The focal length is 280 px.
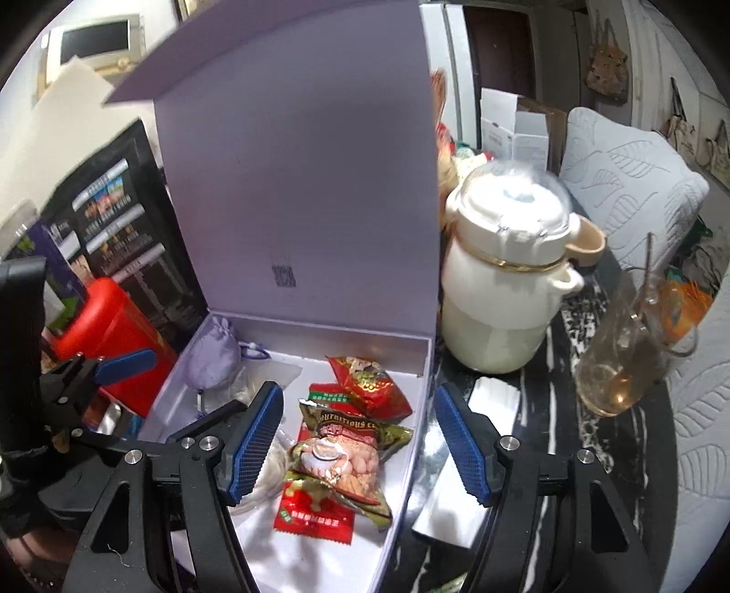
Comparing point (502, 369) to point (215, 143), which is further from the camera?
point (502, 369)

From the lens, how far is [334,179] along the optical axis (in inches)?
5.80

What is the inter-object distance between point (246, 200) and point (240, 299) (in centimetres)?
9.5

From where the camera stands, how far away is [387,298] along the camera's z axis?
18.7cm

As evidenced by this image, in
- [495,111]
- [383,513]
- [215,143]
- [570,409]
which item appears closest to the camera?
[383,513]

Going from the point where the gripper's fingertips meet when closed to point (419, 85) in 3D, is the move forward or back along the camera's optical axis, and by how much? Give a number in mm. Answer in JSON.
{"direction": "back", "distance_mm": 27}

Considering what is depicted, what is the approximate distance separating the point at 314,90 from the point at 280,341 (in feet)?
0.687

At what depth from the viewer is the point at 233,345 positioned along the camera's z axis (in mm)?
233

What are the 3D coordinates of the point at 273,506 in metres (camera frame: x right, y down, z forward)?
(-0.067, 0.151, 0.172)

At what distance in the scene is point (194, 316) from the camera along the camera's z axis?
0.291 metres

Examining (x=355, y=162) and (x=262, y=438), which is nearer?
(x=262, y=438)

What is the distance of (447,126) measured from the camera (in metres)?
0.636

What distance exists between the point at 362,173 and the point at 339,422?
0.144 meters

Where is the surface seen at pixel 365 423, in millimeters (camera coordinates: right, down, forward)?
(3, 70, 165)

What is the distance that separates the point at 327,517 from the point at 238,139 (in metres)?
0.264

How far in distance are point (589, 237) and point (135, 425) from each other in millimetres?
484

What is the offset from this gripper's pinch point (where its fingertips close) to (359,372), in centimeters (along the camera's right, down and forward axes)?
(-0.1, 0.8, 7.3)

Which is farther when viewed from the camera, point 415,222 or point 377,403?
point 377,403

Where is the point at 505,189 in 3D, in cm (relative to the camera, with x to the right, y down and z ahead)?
(8.4, -7.0, 13.5)

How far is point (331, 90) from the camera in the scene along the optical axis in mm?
115

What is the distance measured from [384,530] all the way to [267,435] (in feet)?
0.433

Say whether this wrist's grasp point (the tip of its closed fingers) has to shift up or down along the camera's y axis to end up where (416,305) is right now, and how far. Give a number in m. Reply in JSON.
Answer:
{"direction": "up", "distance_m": 0.040}

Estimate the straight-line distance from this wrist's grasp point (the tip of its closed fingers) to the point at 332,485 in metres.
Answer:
0.059

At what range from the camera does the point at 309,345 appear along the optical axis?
0.808 feet

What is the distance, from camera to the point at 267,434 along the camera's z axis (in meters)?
0.092

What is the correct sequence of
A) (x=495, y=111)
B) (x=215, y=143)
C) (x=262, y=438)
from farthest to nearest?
1. (x=495, y=111)
2. (x=215, y=143)
3. (x=262, y=438)

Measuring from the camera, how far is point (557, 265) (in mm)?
139
